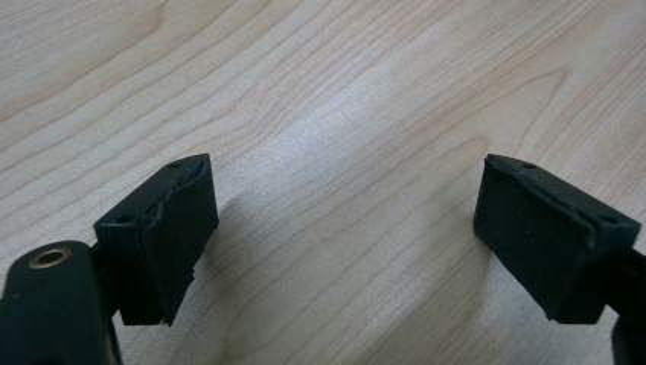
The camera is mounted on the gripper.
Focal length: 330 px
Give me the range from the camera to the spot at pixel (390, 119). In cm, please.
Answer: Somewhere near 11.9cm.
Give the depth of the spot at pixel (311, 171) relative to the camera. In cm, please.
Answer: The spot at pixel (311, 171) sits about 11.1cm away.
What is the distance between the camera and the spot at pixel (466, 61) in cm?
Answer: The spot at pixel (466, 61) sits about 13.0cm away.
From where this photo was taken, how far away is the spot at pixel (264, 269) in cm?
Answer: Looks like 9.8cm.
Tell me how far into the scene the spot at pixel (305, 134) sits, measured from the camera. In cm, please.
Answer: It's roughly 11.6cm from the lens.
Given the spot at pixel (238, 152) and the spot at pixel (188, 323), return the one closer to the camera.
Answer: Pretty sure it's the spot at pixel (188, 323).
